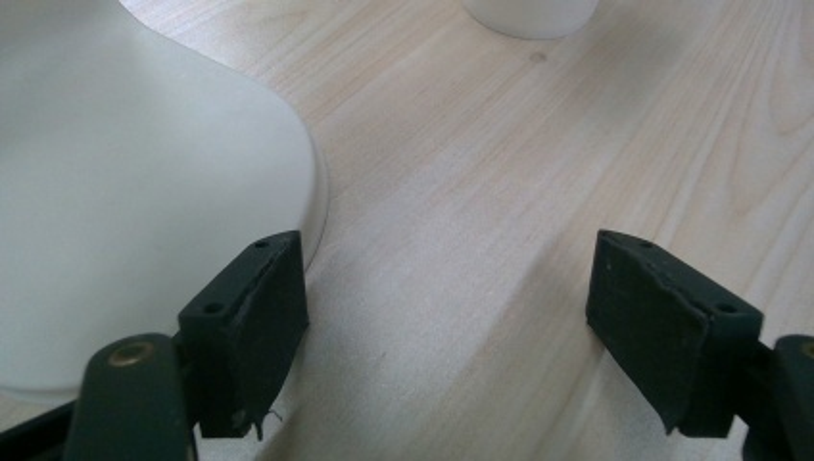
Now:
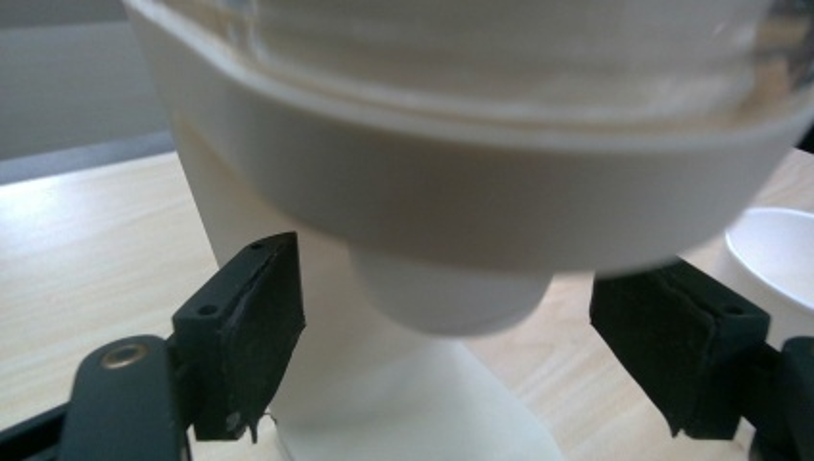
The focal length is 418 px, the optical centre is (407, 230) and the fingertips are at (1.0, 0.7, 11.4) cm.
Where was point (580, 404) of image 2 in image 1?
[340, 66]
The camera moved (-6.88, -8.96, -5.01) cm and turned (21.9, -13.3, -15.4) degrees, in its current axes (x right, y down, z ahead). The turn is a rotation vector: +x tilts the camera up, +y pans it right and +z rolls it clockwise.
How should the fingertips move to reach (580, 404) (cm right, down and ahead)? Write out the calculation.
Same point in image 1: (340, 66)
Lens distortion: small
With the camera's turn undone = (340, 66) rotated by (-21.9, 13.3, 15.4) degrees = (461, 234)
Parallax in y = 234 - 404 = -170 px
Pixels from centre = 234 - 230 = 4 px
Depth = (focal length × move down - pixels from centre × move ahead) / parallax = (418 × (-8.96) - 4 × (-5.01)) / (-170) = (-3745.28 - (-20.04)) / (-170) = -3725.24 / (-170) = 21.9 cm
Right of the camera ≈ 9.2 cm
Down from the camera ≈ 9.2 cm
From the fingertips = (right, down, depth) - fingertips = (9.2, 9.2, 21.9) - (1.0, 0.7, 11.4) = (8.2, 8.5, 10.5) cm
Is that point where the fingertips would close? no
